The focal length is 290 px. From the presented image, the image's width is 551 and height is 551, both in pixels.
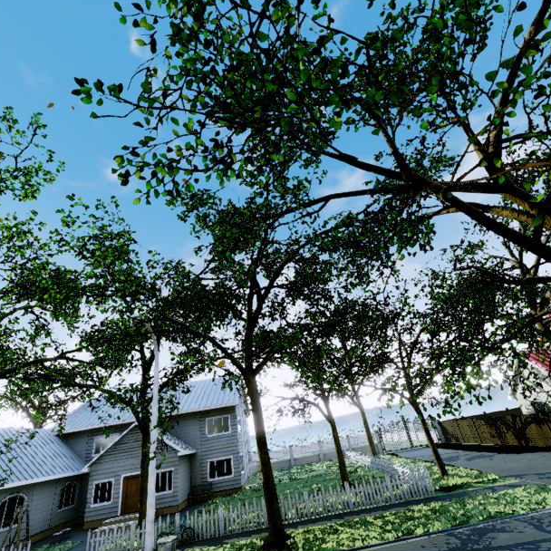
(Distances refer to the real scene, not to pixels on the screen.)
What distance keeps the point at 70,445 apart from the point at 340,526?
74.5 feet

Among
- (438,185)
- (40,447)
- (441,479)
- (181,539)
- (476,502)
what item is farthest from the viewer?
(40,447)

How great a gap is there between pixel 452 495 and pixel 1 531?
23173mm

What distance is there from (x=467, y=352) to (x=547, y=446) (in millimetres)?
23425

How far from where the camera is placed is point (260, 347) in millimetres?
16815

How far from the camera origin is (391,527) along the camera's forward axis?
10305mm

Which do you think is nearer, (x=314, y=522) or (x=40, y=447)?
(x=314, y=522)

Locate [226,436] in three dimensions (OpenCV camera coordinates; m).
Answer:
(-4.01, 13.06, 23.35)

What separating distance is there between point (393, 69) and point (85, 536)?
24.9 m

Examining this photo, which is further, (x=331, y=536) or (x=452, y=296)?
(x=452, y=296)

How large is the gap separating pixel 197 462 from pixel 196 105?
85.7ft

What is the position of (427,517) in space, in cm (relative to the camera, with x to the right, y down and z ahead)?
(567, 907, 1066)

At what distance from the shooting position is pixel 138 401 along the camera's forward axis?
1414cm

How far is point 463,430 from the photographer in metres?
29.4

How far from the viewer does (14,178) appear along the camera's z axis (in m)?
9.99

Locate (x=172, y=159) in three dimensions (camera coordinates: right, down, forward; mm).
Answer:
(-1116, -1261, 3172)

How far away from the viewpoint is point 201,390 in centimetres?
2762

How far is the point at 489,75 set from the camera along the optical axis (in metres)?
2.06

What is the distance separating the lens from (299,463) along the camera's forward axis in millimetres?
32054

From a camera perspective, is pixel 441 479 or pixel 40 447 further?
pixel 40 447

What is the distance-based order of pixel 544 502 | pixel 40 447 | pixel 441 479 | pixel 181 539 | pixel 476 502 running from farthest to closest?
pixel 40 447 → pixel 441 479 → pixel 181 539 → pixel 476 502 → pixel 544 502

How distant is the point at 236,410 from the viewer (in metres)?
25.1

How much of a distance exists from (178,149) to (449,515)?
14821mm
